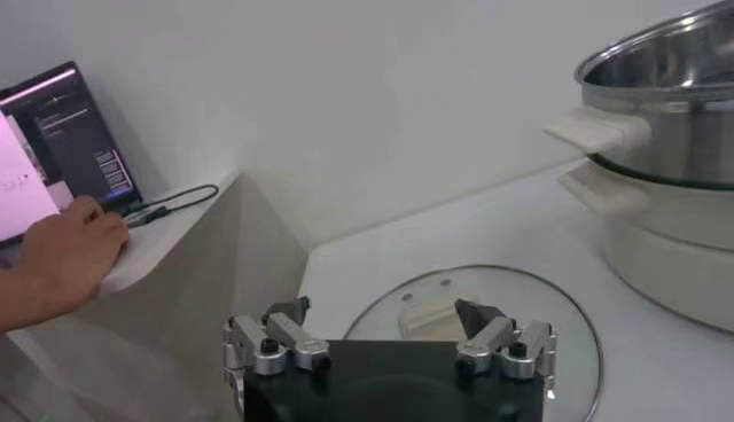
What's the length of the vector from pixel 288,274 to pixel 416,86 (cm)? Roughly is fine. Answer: 44
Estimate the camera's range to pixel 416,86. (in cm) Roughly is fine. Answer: 62
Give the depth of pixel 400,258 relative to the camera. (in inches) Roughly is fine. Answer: 23
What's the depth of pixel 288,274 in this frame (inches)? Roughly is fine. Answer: 31
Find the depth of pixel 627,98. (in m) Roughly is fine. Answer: 0.28
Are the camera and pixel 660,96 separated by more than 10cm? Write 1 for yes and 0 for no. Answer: 1
